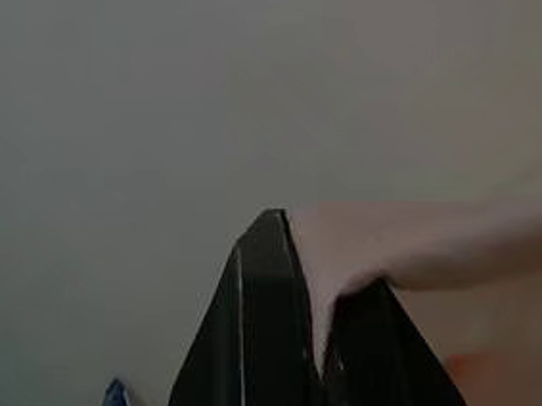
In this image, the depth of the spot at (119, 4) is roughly 35.0 inches.
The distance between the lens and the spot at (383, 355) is 3.0 inches.
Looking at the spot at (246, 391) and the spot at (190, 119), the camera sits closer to the spot at (246, 391).
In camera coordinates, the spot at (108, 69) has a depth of 36.4 inches.
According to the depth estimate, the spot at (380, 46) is 33.7 inches from the camera.
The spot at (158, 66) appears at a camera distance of 35.8 inches.
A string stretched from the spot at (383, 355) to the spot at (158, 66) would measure 34.0 inches.
